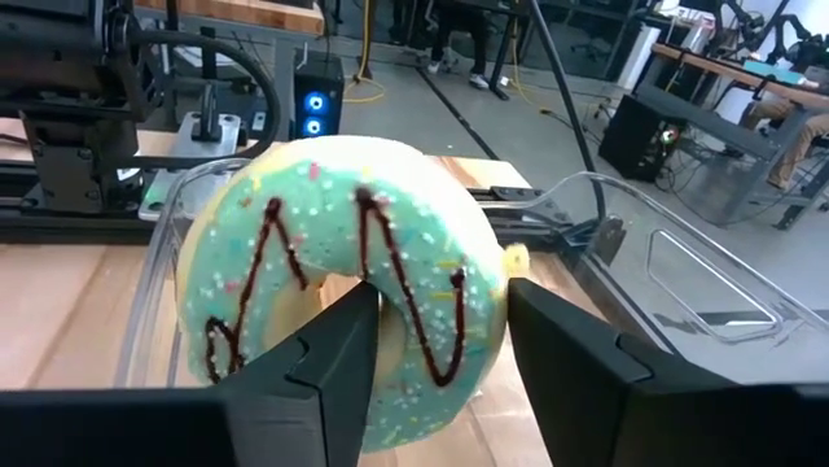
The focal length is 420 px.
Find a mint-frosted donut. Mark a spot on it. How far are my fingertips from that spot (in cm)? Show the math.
Where the fingertips would meet: pixel (453, 302), depth ~ 10.9 cm
Mint-frosted donut: pixel (343, 206), depth ~ 9.3 cm
Ahead = object depth - fingertip depth = 9.3 - 10.9 = -1.6 cm
Right of the fingertips ~ -2.6 cm
Down from the fingertips ~ -2.4 cm
Total distance = sqrt(ahead**2 + right**2 + down**2) = sqrt((-1.6)**2 + (-2.6)**2 + (-2.4)**2) = 3.9 cm
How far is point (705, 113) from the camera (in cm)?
277.1
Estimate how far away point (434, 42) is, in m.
4.12
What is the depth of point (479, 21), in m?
3.90
